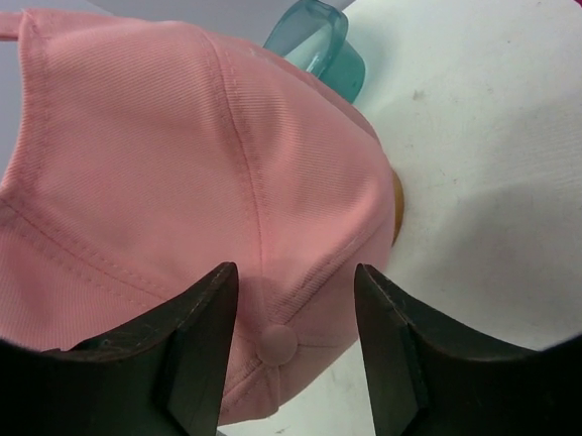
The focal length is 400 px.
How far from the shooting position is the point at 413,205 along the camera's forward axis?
418mm

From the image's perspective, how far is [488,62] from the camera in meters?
0.395

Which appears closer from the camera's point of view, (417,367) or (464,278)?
(417,367)

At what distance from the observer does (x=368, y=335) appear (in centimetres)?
11.7

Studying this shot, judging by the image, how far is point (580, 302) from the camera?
0.266 metres

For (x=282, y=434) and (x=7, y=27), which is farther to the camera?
(x=282, y=434)

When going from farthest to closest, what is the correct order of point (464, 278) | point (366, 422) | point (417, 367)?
point (366, 422) → point (464, 278) → point (417, 367)

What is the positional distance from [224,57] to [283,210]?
62mm

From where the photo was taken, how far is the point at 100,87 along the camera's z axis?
14.5 cm

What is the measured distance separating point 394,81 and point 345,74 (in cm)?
6.7

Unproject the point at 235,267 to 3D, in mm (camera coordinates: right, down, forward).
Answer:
(-20, 18, 146)

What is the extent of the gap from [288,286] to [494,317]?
0.774 feet

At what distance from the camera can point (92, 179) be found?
153mm

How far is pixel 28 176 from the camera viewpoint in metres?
0.147

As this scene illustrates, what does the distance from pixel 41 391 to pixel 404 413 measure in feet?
0.206

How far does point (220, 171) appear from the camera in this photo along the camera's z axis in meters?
0.157

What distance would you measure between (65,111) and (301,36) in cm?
60.6

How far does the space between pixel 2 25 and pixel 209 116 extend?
3.09 inches

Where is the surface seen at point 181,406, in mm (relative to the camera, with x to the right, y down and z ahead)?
(-22, 38, 81)

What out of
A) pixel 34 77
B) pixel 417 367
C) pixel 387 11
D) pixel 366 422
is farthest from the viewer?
pixel 387 11

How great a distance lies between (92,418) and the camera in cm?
5.4

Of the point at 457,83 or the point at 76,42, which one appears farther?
the point at 457,83

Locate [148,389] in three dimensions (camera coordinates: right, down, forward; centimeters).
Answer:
(-2.3, 2.8, 6.5)
